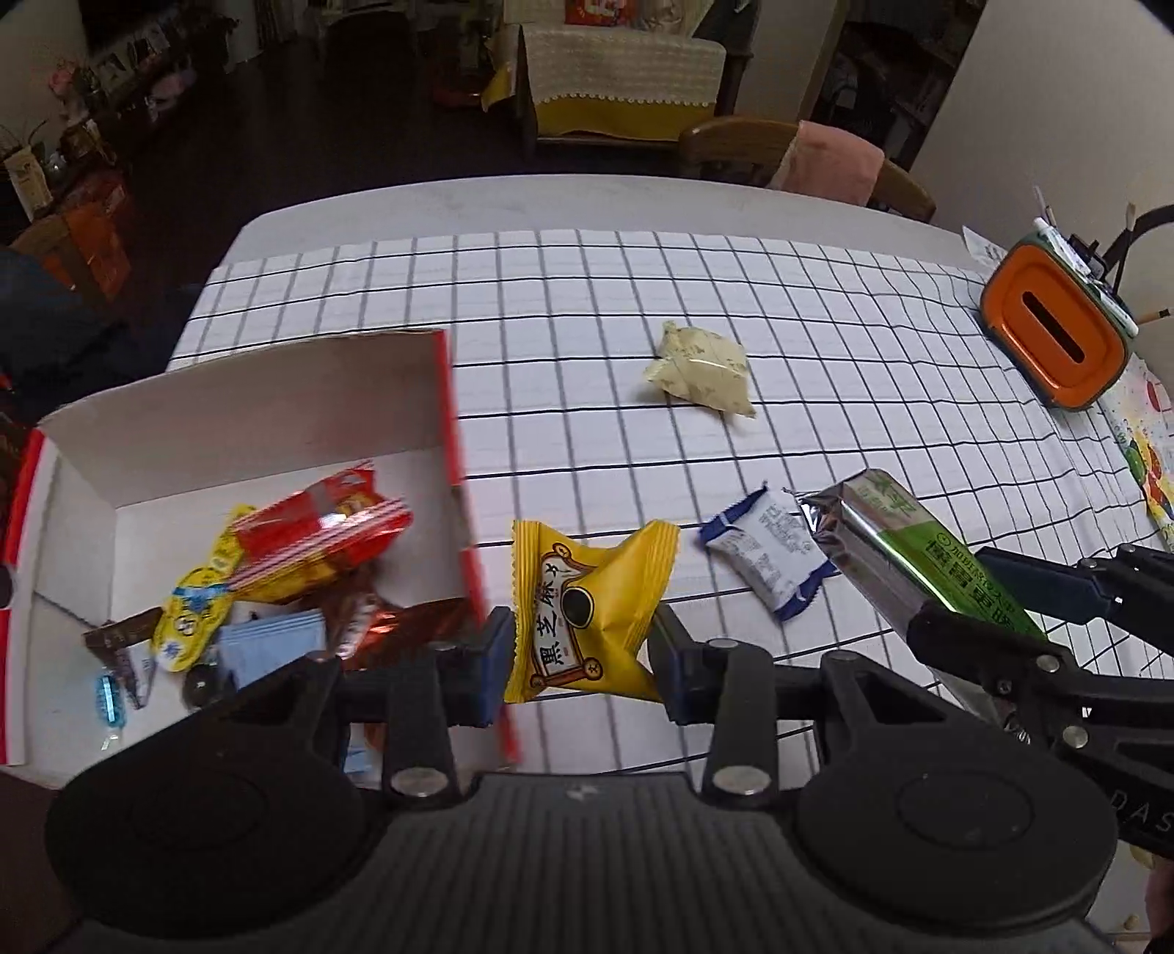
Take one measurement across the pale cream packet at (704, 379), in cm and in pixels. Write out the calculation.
True size: about 5.3 cm
Opposite edges: (695, 404), (720, 335)
Apparent size = sqrt((720 - 695)^2 + (404 - 335)^2) = 73 px
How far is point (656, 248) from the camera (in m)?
0.482
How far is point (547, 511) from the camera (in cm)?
34.1
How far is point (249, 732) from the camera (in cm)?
6.2
